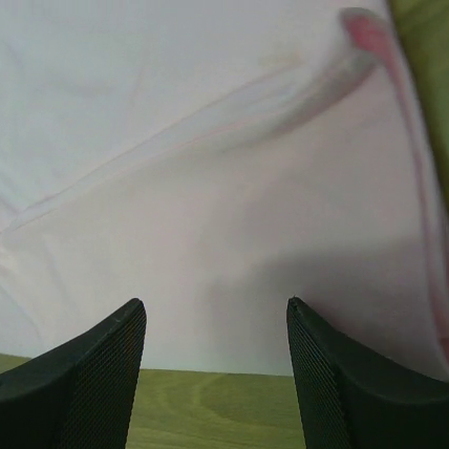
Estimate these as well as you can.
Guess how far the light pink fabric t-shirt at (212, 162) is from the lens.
17.1 cm
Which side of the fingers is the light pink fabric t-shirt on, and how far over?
0.1 cm left
